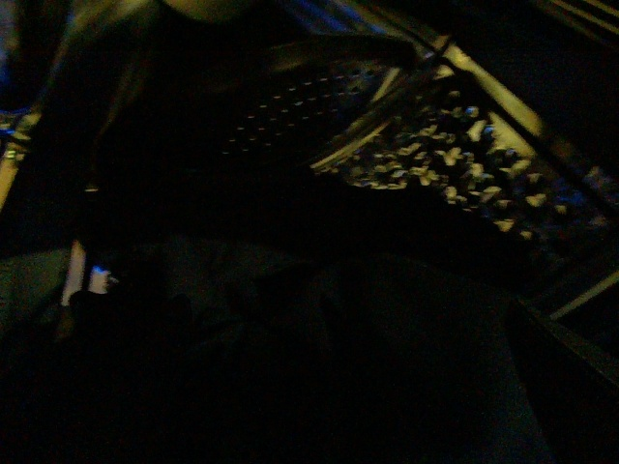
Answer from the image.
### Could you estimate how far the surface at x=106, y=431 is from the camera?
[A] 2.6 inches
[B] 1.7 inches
A

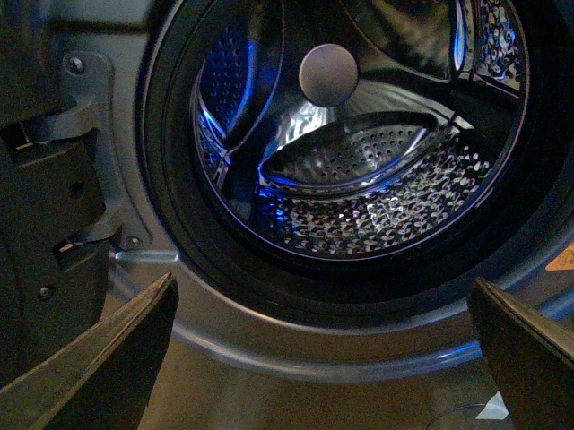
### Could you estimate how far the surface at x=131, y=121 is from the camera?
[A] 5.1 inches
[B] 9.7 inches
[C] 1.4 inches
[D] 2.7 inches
B

